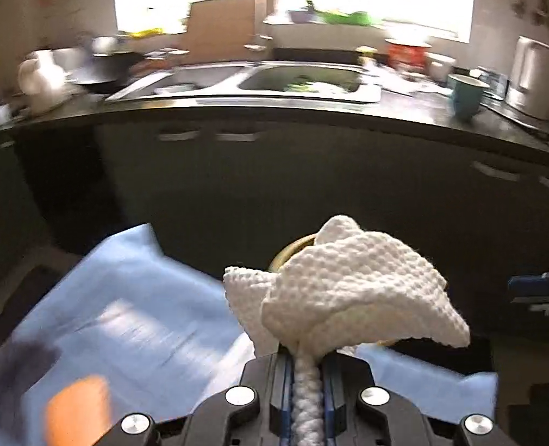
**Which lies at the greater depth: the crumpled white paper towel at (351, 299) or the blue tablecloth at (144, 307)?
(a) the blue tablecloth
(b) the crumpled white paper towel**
(a) the blue tablecloth

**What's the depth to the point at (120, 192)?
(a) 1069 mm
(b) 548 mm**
(a) 1069 mm

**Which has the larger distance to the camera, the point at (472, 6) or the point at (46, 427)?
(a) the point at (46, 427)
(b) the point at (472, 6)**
(b) the point at (472, 6)

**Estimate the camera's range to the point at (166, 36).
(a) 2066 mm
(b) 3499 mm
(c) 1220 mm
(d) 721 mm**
(c) 1220 mm

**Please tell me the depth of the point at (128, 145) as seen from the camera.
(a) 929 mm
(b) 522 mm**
(a) 929 mm

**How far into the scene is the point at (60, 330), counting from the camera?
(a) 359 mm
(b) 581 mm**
(a) 359 mm

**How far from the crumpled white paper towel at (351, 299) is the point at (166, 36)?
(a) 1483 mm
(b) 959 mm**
(a) 1483 mm

